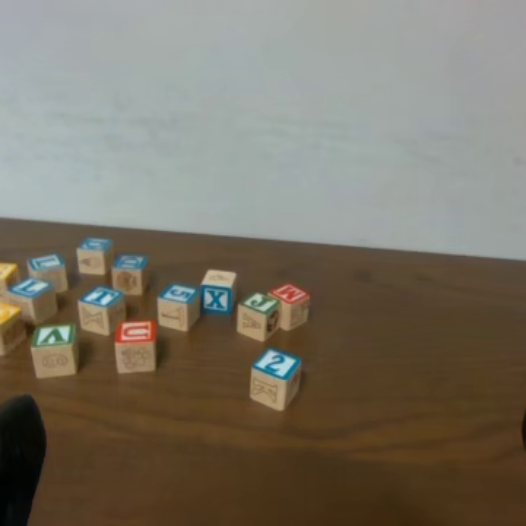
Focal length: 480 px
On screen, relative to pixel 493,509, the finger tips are higher.
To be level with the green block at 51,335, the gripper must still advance 9 inches.
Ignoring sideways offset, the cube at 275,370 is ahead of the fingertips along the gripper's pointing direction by 8 inches.
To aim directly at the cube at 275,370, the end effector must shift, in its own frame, down.
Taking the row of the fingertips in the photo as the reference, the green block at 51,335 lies above it.
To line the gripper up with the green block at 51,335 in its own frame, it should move 7 inches to the left and 5 inches down.
